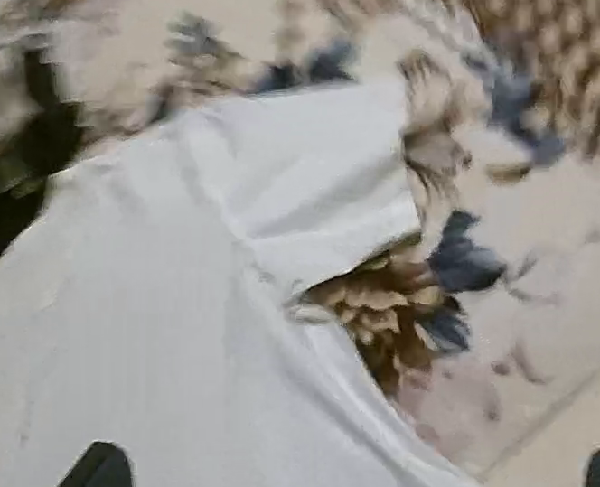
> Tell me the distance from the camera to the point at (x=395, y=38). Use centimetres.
Looks like 46.0 centimeters.
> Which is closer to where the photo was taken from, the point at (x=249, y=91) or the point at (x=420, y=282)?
That's the point at (x=420, y=282).
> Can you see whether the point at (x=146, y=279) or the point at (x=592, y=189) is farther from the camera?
the point at (x=146, y=279)
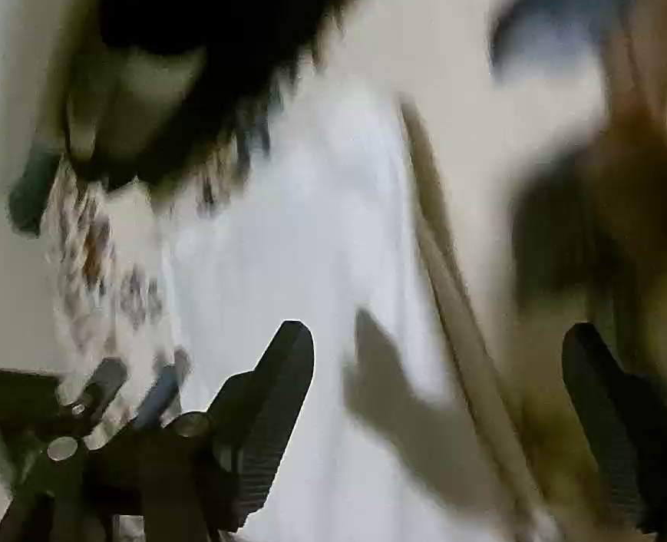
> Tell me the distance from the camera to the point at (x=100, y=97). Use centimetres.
Looks like 18.3 centimeters.
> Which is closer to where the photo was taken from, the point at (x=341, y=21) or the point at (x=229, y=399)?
That's the point at (x=229, y=399).
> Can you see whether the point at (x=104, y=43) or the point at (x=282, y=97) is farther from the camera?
the point at (x=282, y=97)
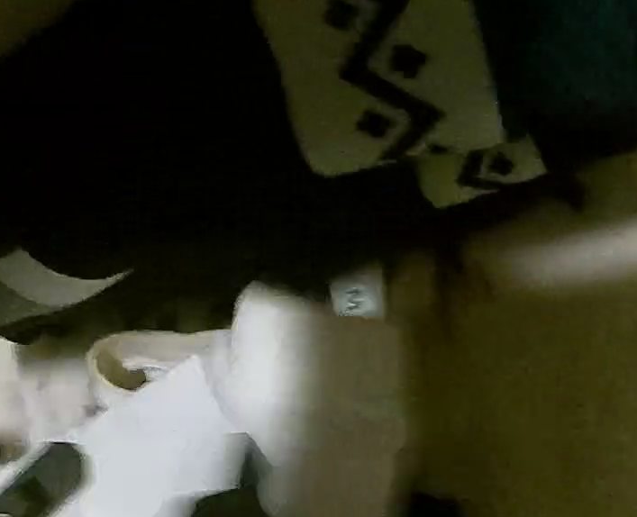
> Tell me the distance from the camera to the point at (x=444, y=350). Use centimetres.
Looks like 11.5 centimeters.
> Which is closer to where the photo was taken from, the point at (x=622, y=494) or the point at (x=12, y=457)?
That's the point at (x=622, y=494).
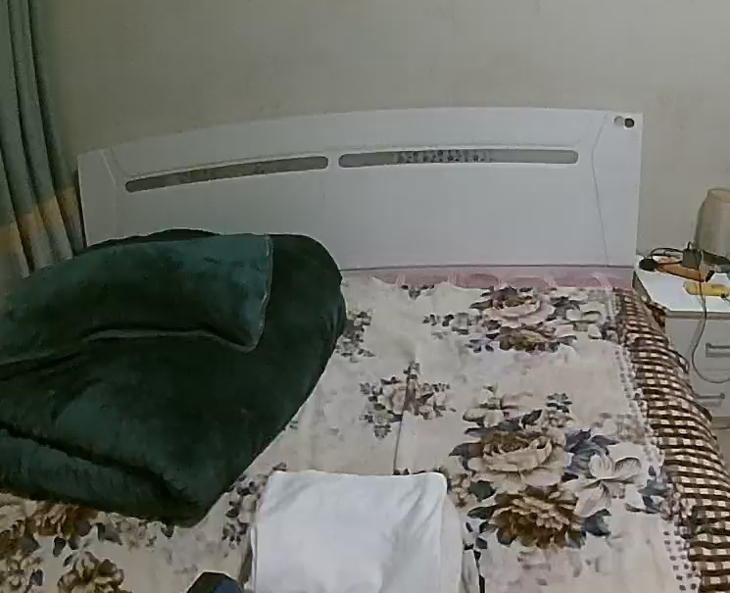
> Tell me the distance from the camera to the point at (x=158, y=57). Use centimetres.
Looks like 198.2 centimeters.
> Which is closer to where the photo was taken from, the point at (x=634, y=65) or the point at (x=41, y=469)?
That's the point at (x=41, y=469).
